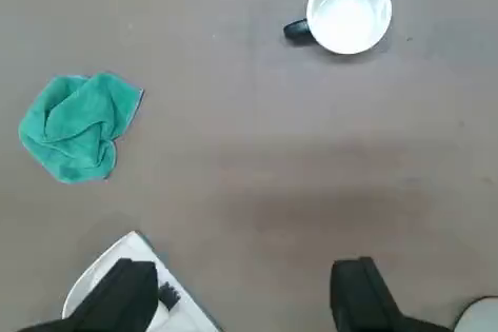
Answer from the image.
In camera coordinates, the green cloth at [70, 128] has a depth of 54.2 centimetres.
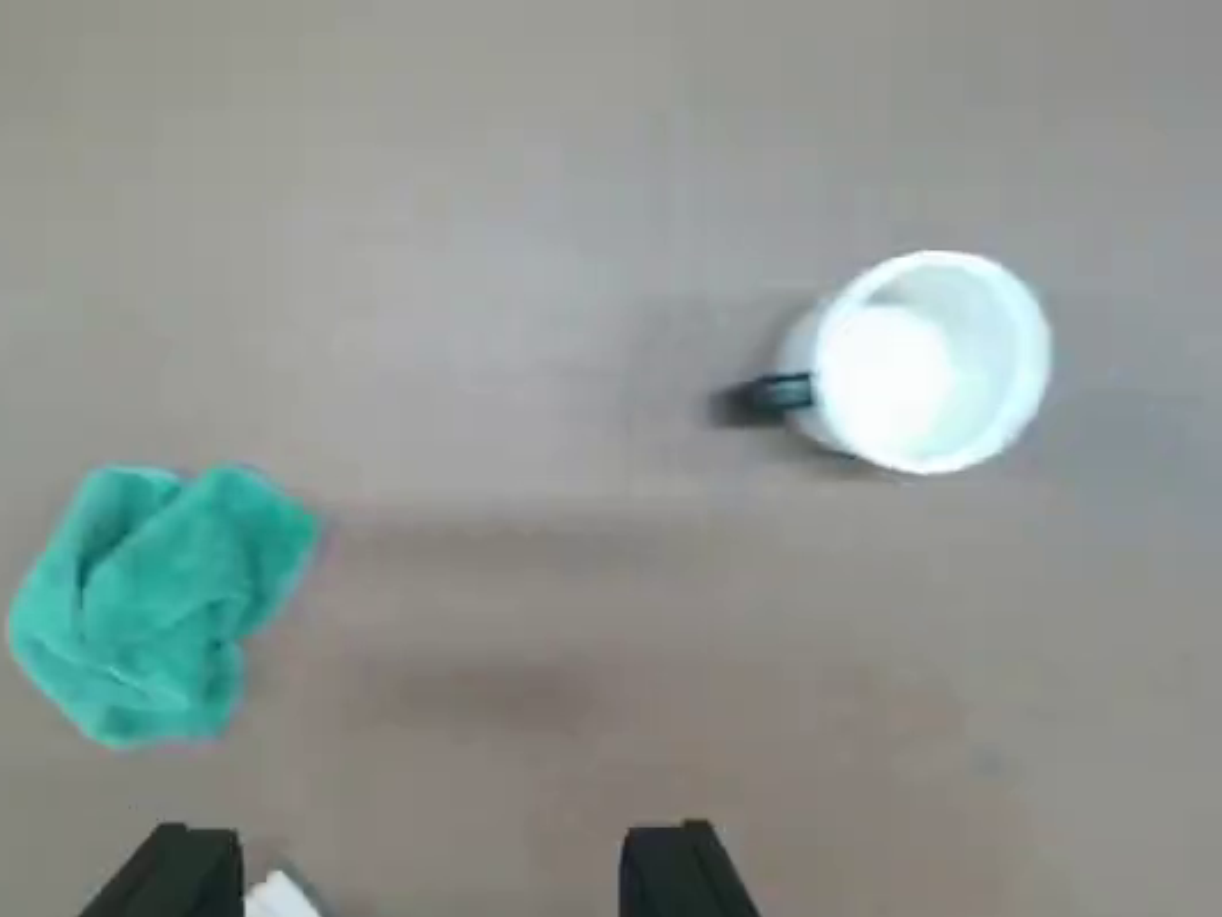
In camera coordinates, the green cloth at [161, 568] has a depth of 44.9 centimetres.
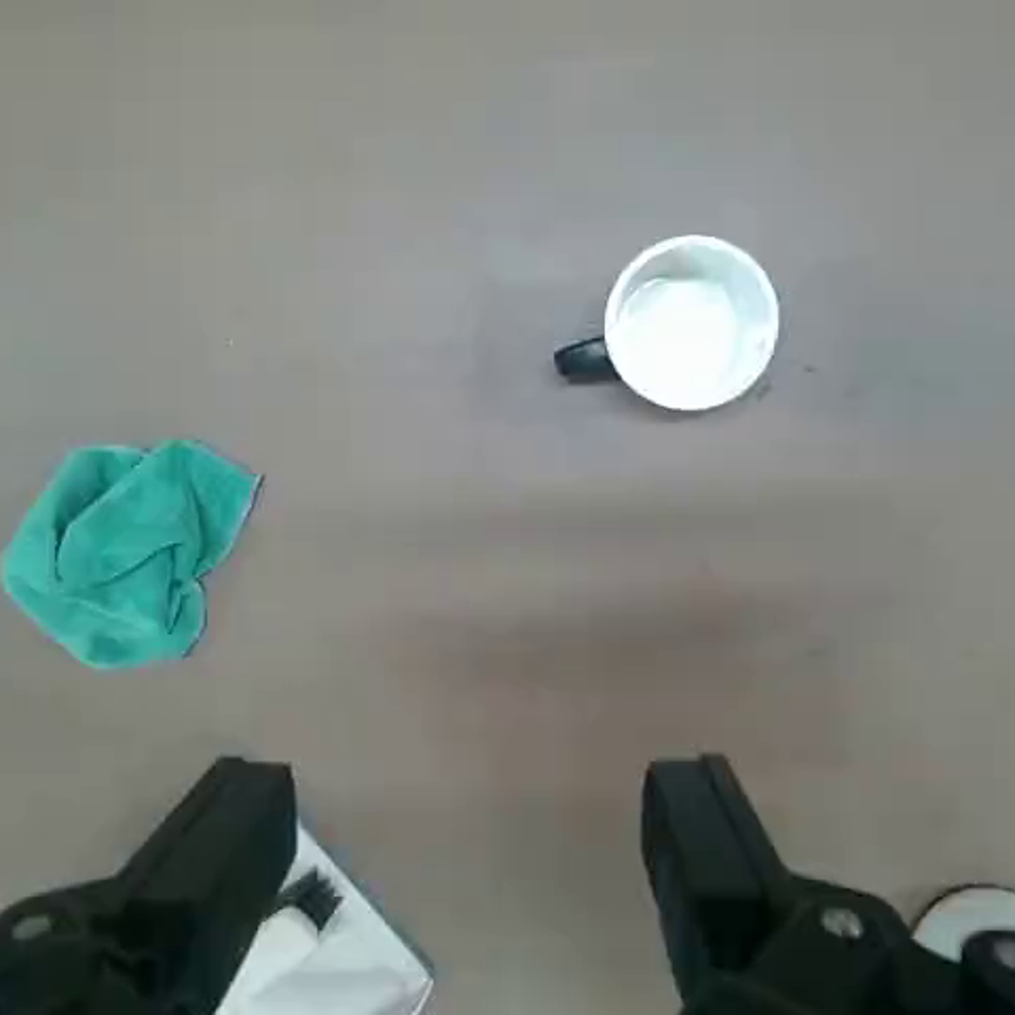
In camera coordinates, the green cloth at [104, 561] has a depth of 51.9 centimetres.
